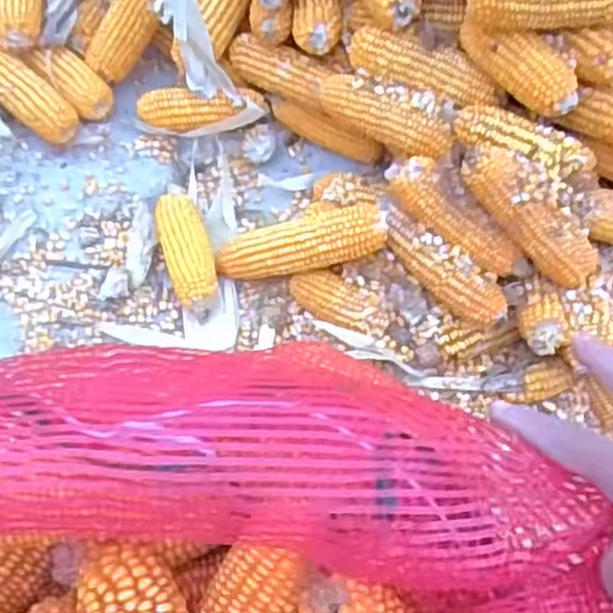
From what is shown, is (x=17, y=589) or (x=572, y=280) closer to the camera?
(x=17, y=589)

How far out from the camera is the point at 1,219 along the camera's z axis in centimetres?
77.0

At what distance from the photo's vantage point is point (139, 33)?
0.783 metres

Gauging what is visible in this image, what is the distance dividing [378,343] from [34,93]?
43.5cm

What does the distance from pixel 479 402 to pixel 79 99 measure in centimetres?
51.5

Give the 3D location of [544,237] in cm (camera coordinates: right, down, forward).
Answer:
(20.4, -5.9, 64.7)

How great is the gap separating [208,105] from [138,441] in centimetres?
55.5

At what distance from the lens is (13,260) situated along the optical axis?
75.3cm

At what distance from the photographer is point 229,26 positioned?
0.783 meters

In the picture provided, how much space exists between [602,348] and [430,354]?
37.3cm

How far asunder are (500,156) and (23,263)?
0.470 meters

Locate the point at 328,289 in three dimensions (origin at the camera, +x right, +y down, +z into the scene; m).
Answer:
(0.022, -0.016, 0.725)

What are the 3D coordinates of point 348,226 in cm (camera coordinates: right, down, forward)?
(3.9, -7.2, 68.7)

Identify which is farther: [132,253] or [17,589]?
[132,253]

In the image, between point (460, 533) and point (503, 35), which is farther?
point (503, 35)

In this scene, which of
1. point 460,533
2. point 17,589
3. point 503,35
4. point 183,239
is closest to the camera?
point 460,533

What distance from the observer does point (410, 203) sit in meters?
0.689

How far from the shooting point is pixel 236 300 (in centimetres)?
75.3

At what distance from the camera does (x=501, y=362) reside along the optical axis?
0.732m

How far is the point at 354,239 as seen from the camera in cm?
68.8

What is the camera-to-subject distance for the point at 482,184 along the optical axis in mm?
637

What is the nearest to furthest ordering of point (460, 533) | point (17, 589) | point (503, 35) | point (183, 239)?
1. point (460, 533)
2. point (17, 589)
3. point (503, 35)
4. point (183, 239)

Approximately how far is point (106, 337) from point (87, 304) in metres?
0.039
